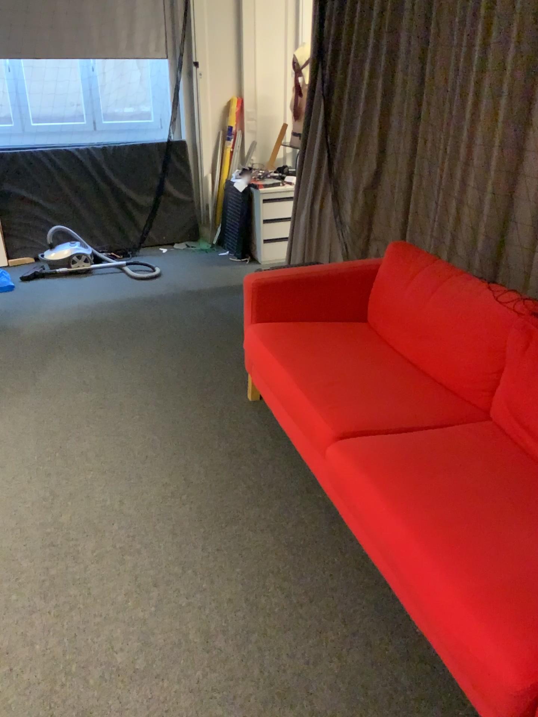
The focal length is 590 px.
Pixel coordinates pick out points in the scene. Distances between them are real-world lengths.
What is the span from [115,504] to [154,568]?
1.23 ft

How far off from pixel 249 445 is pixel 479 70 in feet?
6.21

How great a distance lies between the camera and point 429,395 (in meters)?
2.19

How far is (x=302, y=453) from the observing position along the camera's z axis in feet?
6.83

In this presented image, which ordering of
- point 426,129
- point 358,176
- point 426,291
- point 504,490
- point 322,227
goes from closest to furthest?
point 504,490 < point 426,291 < point 426,129 < point 358,176 < point 322,227

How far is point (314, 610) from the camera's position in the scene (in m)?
1.76

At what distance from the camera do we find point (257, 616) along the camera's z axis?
5.73 feet

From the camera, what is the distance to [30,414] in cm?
278

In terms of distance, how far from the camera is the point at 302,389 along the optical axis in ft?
6.98

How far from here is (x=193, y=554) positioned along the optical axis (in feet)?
6.48

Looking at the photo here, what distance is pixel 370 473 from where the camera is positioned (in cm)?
171

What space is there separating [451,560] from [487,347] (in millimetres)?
910

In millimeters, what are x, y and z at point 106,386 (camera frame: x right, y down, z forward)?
(-823, 183, 3027)

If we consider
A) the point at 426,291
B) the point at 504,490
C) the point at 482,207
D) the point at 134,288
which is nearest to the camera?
the point at 504,490

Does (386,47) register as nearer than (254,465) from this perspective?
No

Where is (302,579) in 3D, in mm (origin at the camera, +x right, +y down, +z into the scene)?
(110, 723, 1872)

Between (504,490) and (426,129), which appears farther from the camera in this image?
(426,129)

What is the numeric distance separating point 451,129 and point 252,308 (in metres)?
1.27

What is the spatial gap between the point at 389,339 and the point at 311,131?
1850mm

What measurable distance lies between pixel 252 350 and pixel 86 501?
88 cm

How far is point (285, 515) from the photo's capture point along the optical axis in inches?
84.6

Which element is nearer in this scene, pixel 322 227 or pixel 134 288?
pixel 322 227

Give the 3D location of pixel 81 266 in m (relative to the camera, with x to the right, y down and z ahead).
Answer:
(-1.50, -0.68, 4.77)
